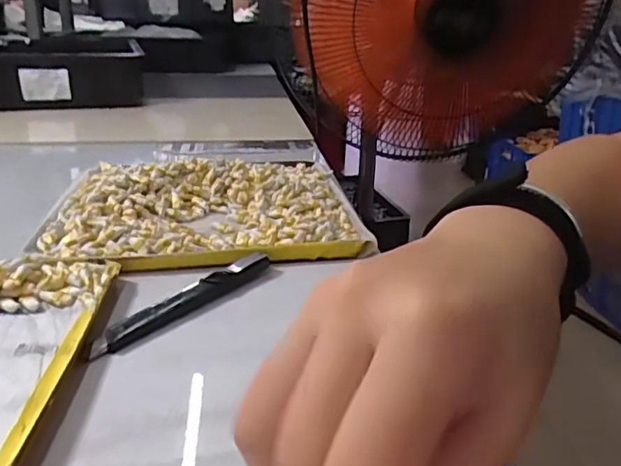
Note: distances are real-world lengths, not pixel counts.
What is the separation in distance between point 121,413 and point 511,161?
241.8 centimetres

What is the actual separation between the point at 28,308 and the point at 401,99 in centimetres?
55.0

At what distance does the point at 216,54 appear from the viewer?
1472 mm

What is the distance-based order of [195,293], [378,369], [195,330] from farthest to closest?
1. [195,293]
2. [195,330]
3. [378,369]

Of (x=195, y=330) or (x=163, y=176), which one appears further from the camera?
(x=163, y=176)

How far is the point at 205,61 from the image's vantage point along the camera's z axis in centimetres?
145.5

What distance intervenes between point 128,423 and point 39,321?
10.3 cm

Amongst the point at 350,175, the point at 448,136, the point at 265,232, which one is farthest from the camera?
the point at 350,175

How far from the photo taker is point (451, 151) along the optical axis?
2.907ft

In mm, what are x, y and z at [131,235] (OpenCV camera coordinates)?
(-124, 1, 392)

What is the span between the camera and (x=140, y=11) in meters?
1.437

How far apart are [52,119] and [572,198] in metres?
0.822

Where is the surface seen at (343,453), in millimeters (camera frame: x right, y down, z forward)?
(7, 48, 121)

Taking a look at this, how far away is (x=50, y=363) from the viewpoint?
275 mm

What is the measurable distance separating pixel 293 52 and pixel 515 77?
0.699m

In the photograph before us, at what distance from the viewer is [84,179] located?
50.4 centimetres

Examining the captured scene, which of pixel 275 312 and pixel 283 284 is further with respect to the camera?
pixel 283 284

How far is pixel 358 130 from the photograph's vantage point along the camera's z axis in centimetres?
79.6

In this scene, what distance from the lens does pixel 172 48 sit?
54.64 inches

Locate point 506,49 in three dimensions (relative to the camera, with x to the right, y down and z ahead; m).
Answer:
(0.381, -0.355, 1.037)

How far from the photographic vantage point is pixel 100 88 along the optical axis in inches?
35.57

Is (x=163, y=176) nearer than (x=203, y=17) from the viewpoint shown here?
Yes

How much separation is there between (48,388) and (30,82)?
751 millimetres
